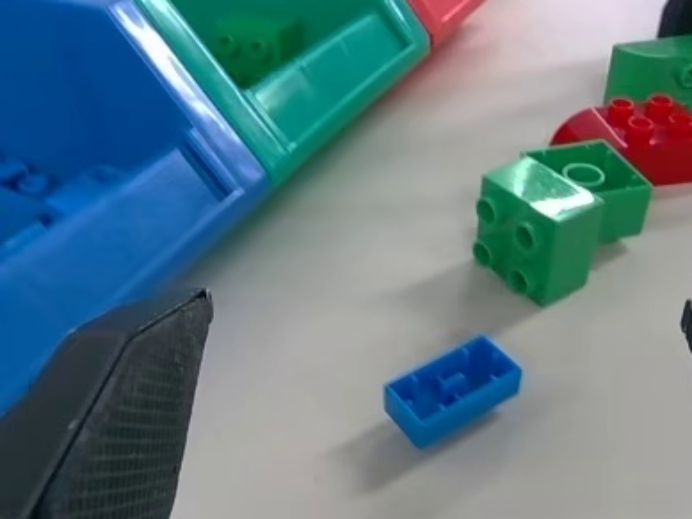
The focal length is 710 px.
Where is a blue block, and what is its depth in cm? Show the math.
Location: (452, 390)
Opposite edges: (396, 423), (513, 359)
Size in pixels = √((513 - 396)² + (423 - 359)²) = 133 px
Actual size ≈ 3.3 cm
Depth = focal length × actual size / size in pixels = 710 × 3.3 / 133 = 17.6 cm
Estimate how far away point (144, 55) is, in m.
0.187
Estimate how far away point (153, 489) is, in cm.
7.8
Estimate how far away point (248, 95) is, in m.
0.208
